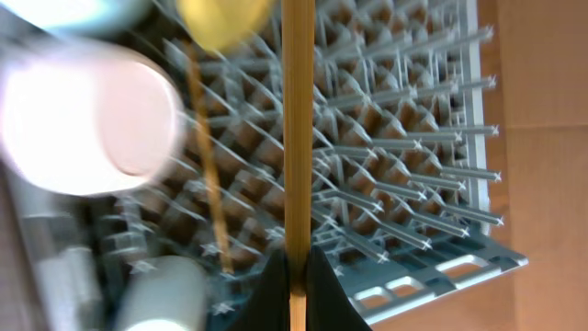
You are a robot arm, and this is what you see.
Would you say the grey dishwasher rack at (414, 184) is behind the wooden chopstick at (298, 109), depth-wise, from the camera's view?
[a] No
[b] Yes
b
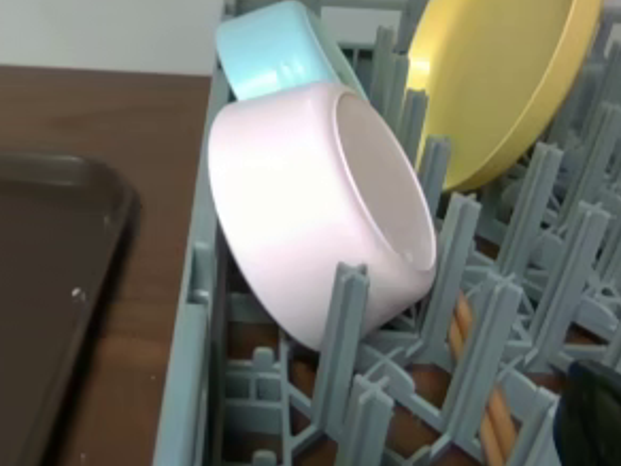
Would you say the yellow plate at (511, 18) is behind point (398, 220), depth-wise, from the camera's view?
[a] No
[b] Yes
b
